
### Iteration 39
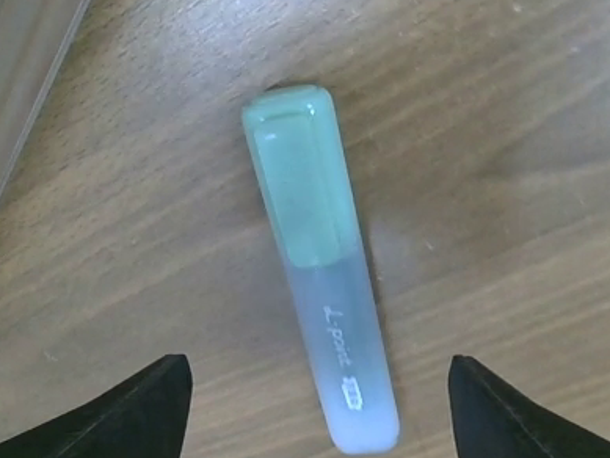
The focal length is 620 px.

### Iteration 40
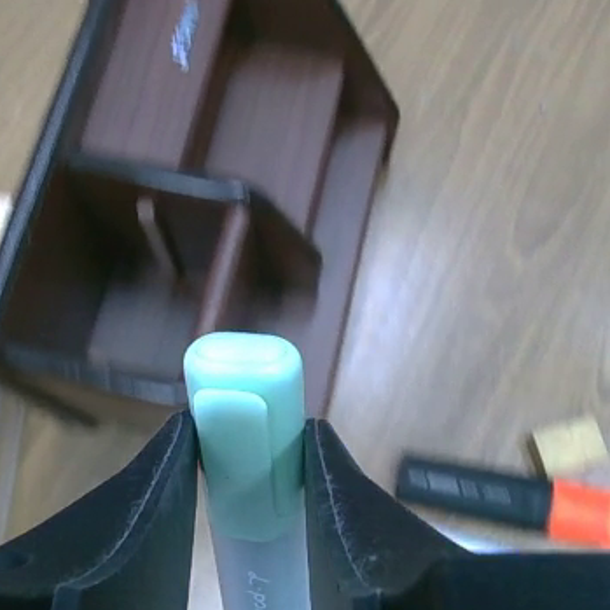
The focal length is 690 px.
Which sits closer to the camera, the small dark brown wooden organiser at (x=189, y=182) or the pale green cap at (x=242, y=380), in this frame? pale green cap
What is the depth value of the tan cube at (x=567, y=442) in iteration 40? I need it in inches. 13.1
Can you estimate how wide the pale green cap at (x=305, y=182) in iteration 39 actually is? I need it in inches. 0.9
